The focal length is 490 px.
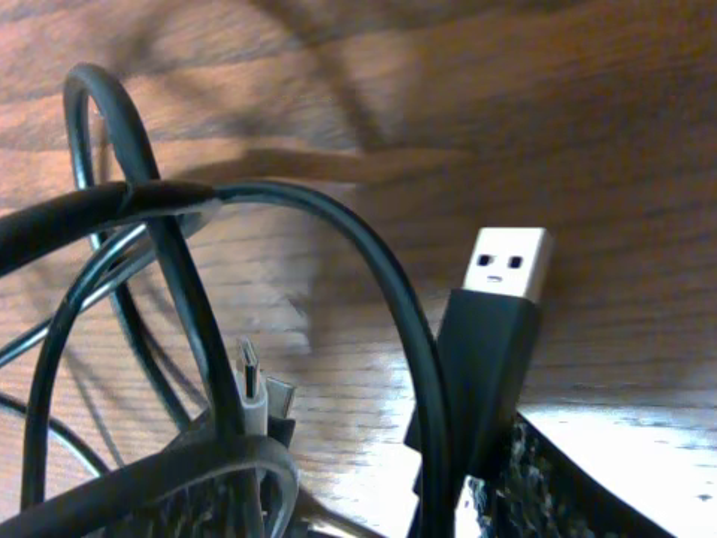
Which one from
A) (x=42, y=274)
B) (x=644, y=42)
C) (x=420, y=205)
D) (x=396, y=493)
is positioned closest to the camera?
(x=644, y=42)

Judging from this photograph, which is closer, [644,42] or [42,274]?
[644,42]

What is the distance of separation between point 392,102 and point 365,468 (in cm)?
8.7

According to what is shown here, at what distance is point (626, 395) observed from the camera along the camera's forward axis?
8.9 cm

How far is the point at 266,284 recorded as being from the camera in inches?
4.53

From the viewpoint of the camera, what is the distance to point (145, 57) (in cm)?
10.8

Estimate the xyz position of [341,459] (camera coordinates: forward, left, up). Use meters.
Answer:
(0.124, 0.004, -0.049)

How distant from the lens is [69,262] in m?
0.144

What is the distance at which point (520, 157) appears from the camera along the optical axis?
0.083m

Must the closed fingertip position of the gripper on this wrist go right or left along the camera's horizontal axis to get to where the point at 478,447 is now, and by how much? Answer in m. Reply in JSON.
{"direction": "right", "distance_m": 0.020}

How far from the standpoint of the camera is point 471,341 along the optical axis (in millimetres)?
81

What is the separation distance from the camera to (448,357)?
0.083m

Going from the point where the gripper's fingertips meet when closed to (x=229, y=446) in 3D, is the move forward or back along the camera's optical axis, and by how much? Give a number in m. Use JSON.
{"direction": "back", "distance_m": 0.024}

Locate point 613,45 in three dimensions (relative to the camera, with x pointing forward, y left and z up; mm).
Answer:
(73, -38, 34)

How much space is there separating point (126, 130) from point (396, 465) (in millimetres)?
93

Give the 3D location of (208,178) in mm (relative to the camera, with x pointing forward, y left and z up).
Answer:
(112, 35, 21)

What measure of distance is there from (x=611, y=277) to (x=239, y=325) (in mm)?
84

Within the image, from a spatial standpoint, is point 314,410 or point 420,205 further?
point 314,410

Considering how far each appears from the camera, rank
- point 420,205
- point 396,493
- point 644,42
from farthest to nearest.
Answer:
point 396,493 → point 420,205 → point 644,42

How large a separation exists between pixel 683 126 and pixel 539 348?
1.73 inches

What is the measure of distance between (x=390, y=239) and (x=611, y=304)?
0.042 metres

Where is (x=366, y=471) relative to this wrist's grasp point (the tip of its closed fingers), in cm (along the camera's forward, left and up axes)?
(2.6, -0.4, -1.6)

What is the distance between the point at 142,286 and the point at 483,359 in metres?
0.098

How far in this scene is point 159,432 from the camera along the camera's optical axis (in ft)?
0.500

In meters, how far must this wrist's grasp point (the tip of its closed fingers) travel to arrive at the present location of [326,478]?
0.040

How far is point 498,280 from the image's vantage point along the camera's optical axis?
0.081 metres

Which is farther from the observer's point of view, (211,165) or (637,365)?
(211,165)
